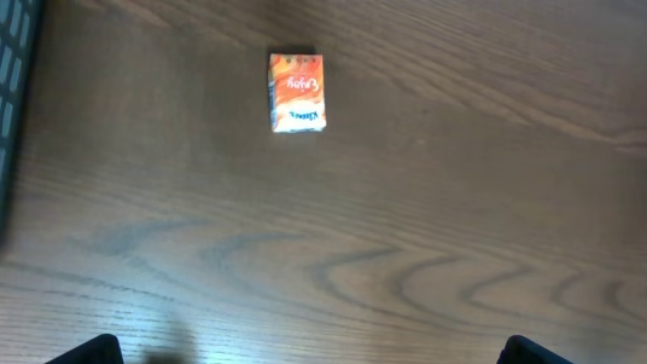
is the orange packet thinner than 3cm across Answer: Nope
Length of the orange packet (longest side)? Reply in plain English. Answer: The maximum extent of the orange packet is roughly 7.6cm.
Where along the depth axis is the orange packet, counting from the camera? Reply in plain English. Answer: The distance between the camera and the orange packet comes out to 38.9cm.
